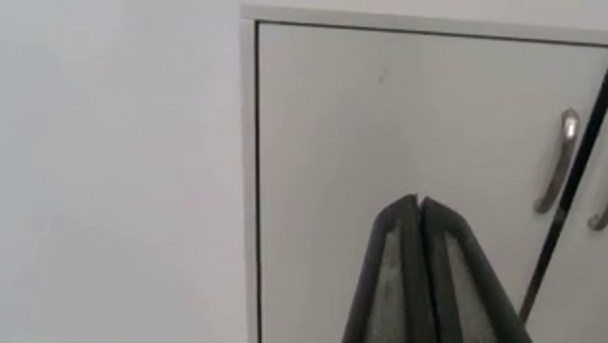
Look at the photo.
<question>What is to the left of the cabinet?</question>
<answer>A plain light wall</answer>
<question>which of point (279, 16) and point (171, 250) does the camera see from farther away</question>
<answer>Point (171, 250).</answer>
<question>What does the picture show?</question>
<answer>A closed gripper with dark fingers is in front of a pale cabinet with metal handles, beside a plain light wall.</answer>
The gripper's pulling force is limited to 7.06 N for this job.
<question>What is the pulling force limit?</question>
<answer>The pulling force limit is 7.06 N.</answer>
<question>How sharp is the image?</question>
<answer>Slightly blurry</answer>
